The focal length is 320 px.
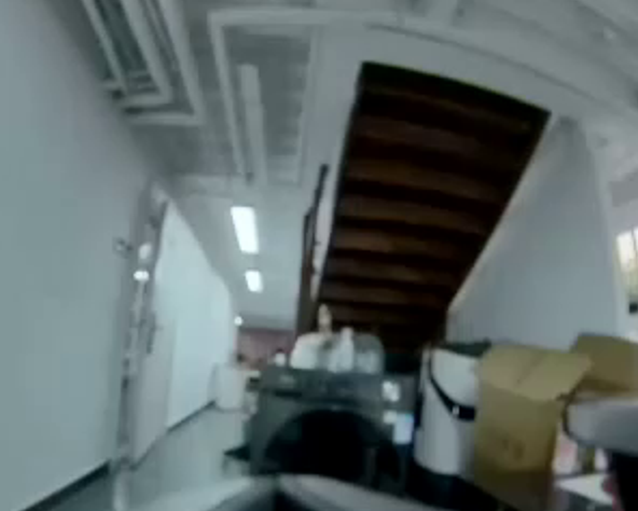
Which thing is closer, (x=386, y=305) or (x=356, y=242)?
(x=356, y=242)

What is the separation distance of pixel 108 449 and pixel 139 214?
1.61 meters

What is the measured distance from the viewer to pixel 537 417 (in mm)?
1022

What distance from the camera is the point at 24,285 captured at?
1003mm

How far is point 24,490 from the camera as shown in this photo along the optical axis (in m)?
0.80

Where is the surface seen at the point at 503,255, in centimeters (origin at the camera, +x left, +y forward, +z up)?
(-142.7, 242.7, 3.7)

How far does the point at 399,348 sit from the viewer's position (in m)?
3.21

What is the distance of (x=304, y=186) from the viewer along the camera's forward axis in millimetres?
2887

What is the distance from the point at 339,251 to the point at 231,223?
1.55 meters

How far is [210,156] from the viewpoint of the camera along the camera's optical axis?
2.57 metres

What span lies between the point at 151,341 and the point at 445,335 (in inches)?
106.00

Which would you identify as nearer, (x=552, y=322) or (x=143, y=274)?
(x=552, y=322)

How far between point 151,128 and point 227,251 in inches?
88.33

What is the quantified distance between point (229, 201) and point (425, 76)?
6.472ft

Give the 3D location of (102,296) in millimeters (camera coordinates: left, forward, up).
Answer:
(1248, 1618, -200)

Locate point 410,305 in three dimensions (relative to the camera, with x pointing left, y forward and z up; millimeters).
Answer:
(-833, 2902, -431)

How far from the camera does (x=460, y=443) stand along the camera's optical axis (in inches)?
65.90

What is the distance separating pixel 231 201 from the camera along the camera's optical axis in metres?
3.03

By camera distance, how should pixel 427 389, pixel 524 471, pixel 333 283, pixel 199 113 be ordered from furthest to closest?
pixel 333 283 → pixel 427 389 → pixel 199 113 → pixel 524 471

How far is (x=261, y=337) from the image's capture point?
517.1cm

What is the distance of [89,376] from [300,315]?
1.83 m

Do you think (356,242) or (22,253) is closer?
(22,253)

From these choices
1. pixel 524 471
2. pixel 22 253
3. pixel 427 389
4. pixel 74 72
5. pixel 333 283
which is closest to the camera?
pixel 524 471
